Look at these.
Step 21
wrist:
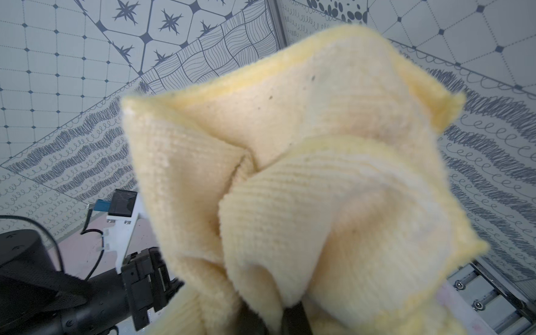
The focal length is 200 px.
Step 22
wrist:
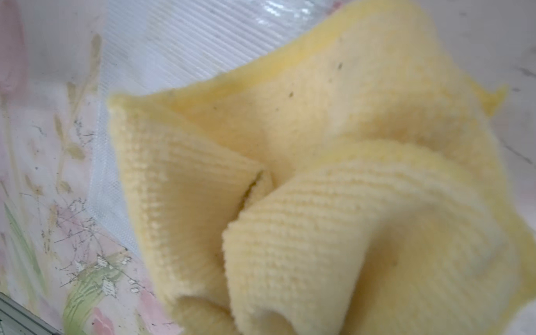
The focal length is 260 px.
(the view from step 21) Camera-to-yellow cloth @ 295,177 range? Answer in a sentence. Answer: The depth of the yellow cloth @ 295,177 is 5.4 cm.
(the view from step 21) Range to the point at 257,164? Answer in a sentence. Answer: The point at 257,164 sits 7.5 cm from the camera.
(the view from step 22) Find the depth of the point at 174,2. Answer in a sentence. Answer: The depth of the point at 174,2 is 17.9 cm.
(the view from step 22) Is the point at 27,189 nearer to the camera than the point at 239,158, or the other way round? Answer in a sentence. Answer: Of the point at 27,189 and the point at 239,158, the one nearer the lens is the point at 239,158.
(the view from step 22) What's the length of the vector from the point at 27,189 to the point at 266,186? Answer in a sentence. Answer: The point at 27,189 and the point at 266,186 sit about 39.2 cm from each other.
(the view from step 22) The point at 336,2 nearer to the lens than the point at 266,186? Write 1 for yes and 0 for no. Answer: 0
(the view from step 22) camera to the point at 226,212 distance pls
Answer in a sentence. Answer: Measured from the camera, the point at 226,212 is 7.3 cm away.
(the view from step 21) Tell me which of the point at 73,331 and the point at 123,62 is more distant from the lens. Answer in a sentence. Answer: Of the point at 73,331 and the point at 123,62, the camera is farther from the point at 123,62.
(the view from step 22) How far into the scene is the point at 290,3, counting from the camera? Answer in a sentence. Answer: Looking through the camera, the point at 290,3 is about 14.2 cm away.
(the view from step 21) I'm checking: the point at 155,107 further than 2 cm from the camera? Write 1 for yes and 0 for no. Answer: 1
